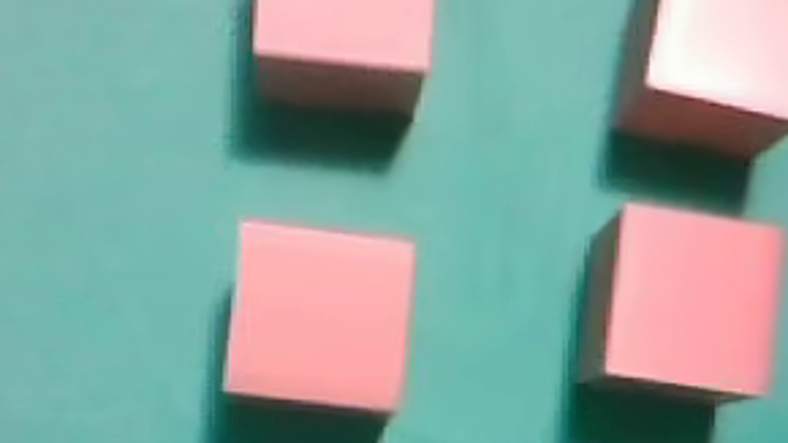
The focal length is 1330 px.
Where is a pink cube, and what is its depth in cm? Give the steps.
Pixel: (324, 294)
Edge pixels: (231, 307), (409, 328)
Size in pixels = √((409 - 231)² + (328 - 307)²) = 179 px
Actual size ≈ 3.0 cm
Distance from the camera = focal length · actual size / size in pixels = 1330 · 3.0 / 179 = 22.3 cm
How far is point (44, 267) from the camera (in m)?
0.25
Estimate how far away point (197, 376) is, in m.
0.25
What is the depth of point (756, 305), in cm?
23.6
